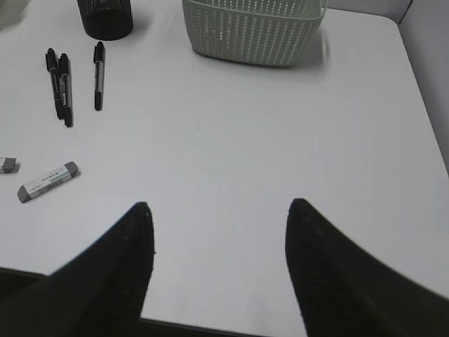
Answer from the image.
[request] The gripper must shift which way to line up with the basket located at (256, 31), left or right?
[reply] Right.
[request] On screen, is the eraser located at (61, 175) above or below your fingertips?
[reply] Above.
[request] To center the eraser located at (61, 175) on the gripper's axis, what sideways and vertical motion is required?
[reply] 16.7 cm to the left, 9.8 cm down.
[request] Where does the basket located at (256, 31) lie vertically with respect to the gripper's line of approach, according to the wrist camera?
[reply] 3.2 cm up.
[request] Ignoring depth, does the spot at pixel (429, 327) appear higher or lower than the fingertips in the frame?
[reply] Lower.
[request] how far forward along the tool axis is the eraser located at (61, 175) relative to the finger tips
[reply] 23.1 cm.
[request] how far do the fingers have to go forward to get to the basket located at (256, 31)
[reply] 39.3 cm.
